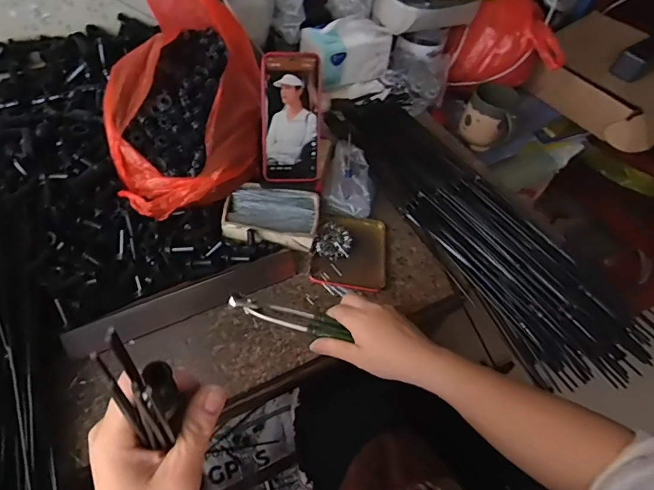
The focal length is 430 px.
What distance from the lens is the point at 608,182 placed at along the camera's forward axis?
1.64 m

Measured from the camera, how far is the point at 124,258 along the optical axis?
0.53 meters

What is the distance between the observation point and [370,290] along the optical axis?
1.928 ft

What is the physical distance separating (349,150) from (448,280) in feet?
0.80

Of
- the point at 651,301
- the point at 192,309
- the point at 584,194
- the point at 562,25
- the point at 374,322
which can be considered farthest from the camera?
the point at 584,194

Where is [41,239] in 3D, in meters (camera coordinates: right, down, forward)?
(-0.341, -0.006, 0.489)

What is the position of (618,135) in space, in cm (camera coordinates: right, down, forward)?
(59.1, -22.5, 95.5)

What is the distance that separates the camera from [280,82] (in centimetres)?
56.9

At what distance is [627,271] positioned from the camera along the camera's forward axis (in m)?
1.48

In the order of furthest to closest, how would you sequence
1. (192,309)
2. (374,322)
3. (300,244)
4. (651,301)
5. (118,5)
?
(651,301)
(118,5)
(300,244)
(192,309)
(374,322)

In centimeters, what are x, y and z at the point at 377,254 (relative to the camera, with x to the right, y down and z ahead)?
(7.0, 1.3, 62.7)

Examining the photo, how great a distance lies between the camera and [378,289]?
597 millimetres

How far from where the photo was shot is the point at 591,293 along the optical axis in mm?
609

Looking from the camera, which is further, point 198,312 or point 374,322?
point 198,312

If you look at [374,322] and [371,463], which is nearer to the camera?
[374,322]

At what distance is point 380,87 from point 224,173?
1.458ft

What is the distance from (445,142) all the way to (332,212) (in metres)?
0.27

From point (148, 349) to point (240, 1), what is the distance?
1.988 ft

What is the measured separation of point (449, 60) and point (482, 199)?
361 millimetres

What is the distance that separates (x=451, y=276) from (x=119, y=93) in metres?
0.51

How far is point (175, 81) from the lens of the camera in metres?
0.57

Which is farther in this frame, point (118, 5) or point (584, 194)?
point (584, 194)

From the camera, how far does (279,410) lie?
1.25 meters
